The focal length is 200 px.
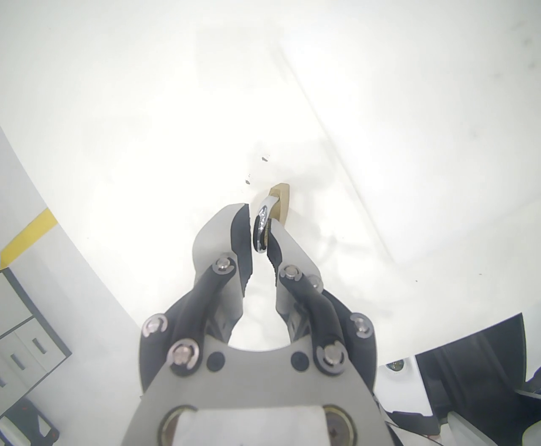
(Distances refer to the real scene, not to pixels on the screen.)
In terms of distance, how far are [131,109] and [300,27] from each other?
0.144 m

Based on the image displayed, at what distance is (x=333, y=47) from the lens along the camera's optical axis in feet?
0.440

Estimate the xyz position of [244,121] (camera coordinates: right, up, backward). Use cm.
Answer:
(-1.4, 7.9, -15.6)

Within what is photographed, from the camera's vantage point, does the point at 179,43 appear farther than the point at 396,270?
No

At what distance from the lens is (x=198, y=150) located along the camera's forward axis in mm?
166

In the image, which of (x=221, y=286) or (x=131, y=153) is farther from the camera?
(x=131, y=153)

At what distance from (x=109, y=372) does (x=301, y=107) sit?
1971 millimetres

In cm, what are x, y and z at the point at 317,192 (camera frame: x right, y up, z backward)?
(4.5, 2.5, -16.6)

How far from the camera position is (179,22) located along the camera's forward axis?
13.9 centimetres

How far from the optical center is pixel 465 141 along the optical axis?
0.140 m

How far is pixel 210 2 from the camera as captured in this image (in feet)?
0.438

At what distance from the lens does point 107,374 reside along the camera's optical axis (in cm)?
132.9

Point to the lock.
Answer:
[282, 202]

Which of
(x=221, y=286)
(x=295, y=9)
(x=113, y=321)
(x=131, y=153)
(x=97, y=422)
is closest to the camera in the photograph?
(x=221, y=286)

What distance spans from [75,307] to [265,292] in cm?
162.9

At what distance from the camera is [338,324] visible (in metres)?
0.073

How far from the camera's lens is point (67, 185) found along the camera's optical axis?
0.188m

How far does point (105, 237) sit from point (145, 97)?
5.52 inches
